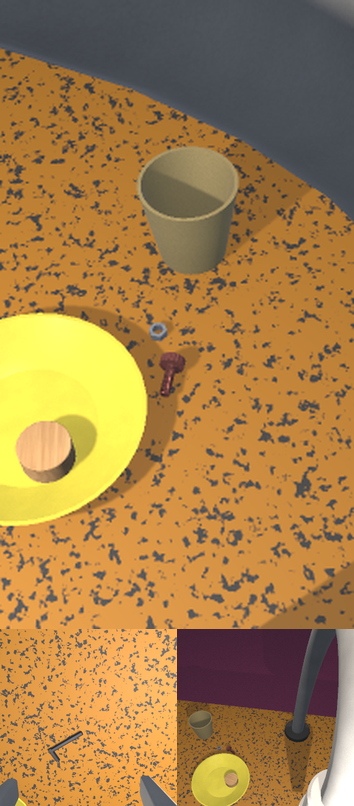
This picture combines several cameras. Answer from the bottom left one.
Relative to the end effector, the hex key falls on the left.
Along the tool axis, the hex key sits beyond the tool tip by 255 millimeters.
